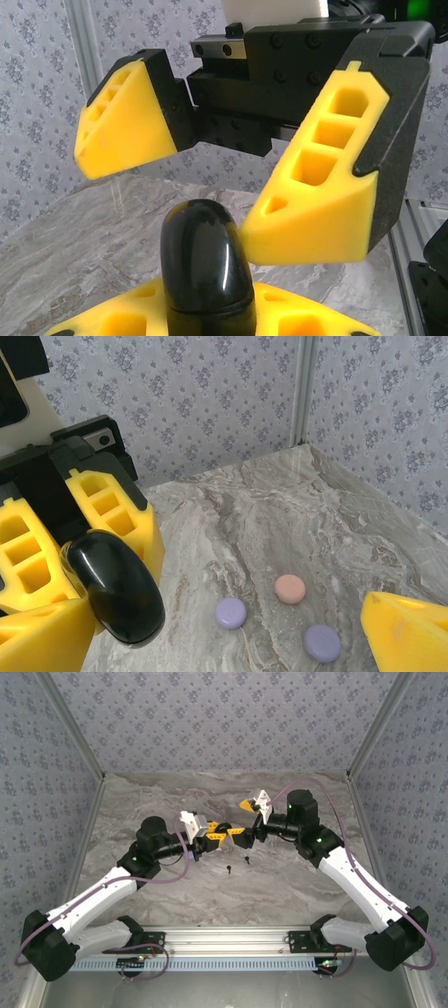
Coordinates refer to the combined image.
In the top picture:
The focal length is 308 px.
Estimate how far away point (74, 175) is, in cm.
80.4
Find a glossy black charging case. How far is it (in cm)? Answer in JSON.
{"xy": [205, 278], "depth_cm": 6.3}
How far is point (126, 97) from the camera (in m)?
0.154
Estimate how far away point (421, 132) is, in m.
0.604
